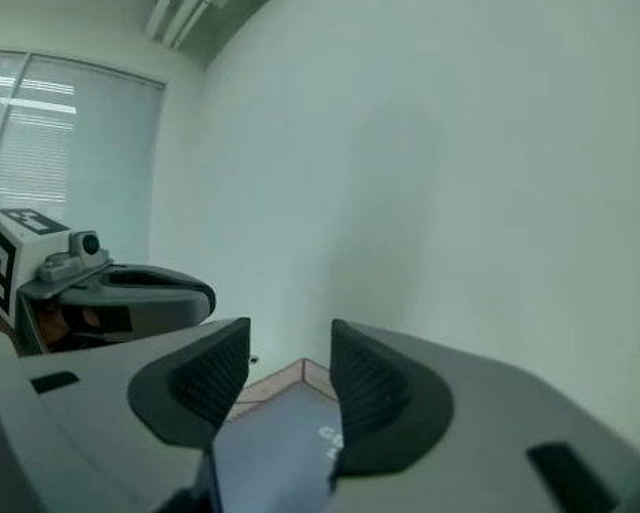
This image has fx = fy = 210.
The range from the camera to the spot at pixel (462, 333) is 0.401 m.
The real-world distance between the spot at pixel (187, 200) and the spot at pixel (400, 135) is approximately 1.197 m.
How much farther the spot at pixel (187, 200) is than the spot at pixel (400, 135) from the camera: 0.654 m.
